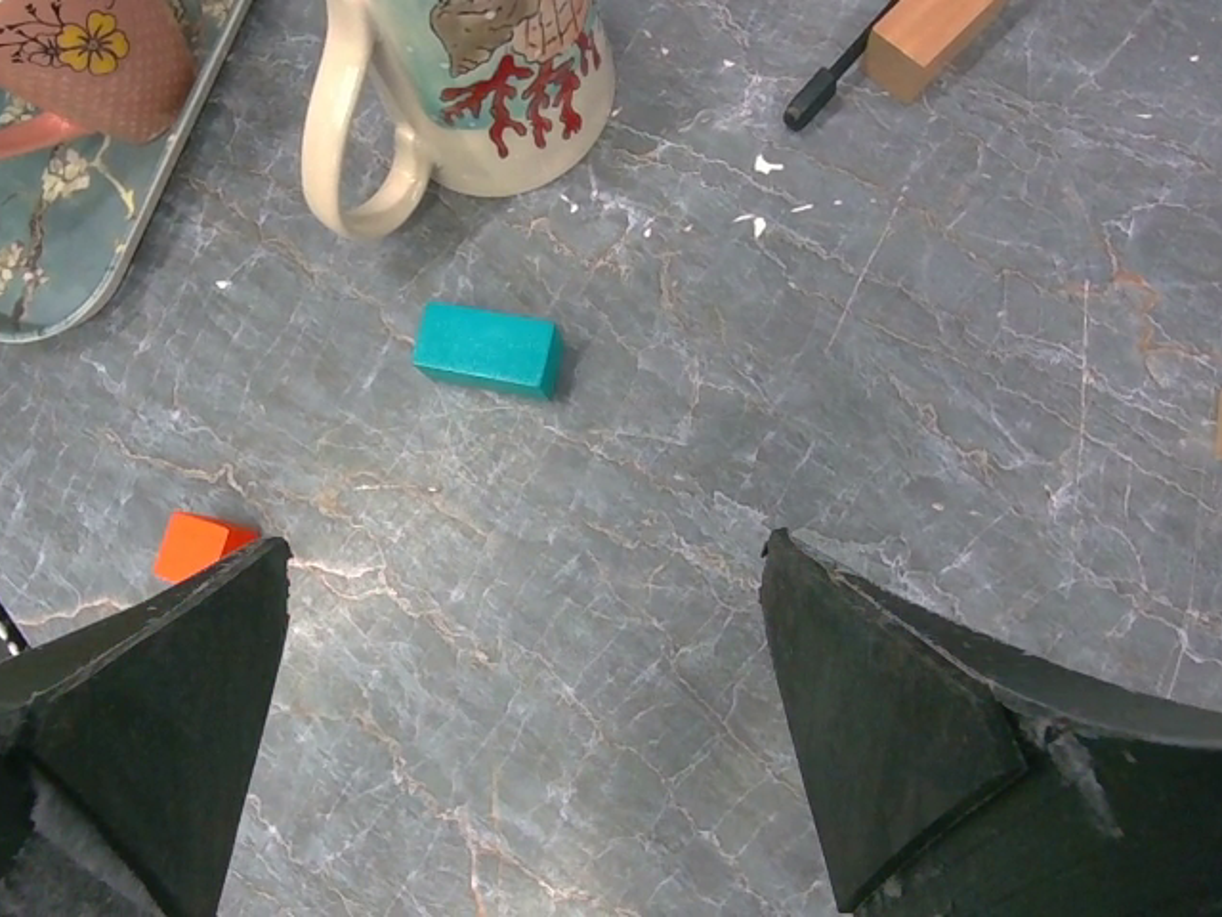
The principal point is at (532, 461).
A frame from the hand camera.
[request] Assuming the axes x right, y down, z forward, what is the location of the mug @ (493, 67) in inches relative to the camera?
[reply] (-0.5, -4.9, 10.3)
